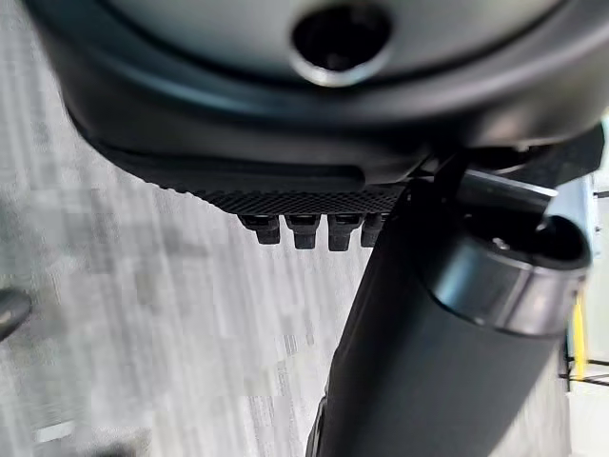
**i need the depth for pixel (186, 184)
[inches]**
2.8 inches.

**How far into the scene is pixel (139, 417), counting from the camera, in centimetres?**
57.2 centimetres.

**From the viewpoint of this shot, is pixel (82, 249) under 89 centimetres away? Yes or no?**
Yes.

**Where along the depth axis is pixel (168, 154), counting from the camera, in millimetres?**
61 millimetres.

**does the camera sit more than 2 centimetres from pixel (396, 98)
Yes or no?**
Yes.

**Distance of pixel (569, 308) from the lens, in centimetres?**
5.6 centimetres.

